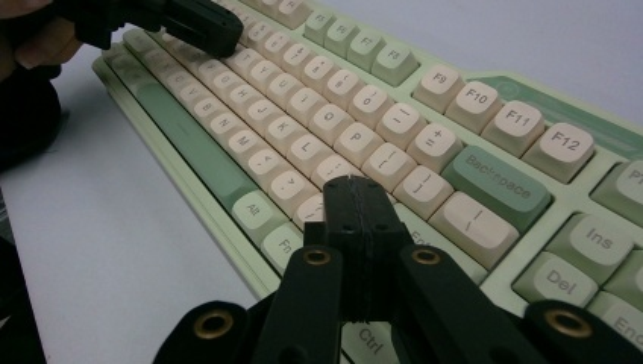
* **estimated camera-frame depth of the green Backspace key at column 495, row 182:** 12 centimetres
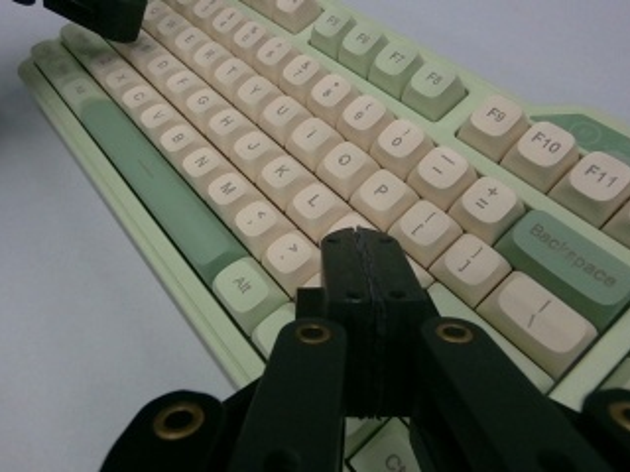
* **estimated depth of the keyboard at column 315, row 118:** 17 centimetres
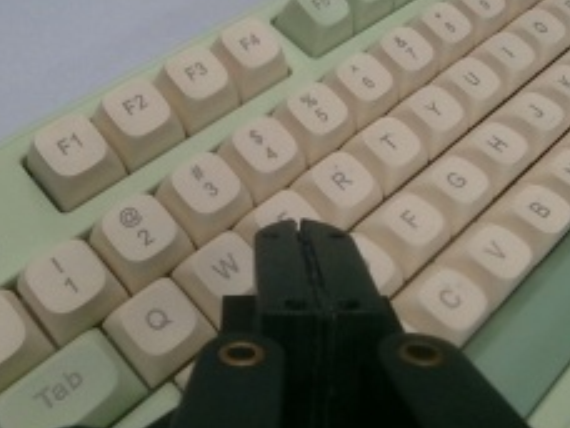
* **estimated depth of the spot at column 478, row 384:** 6 centimetres
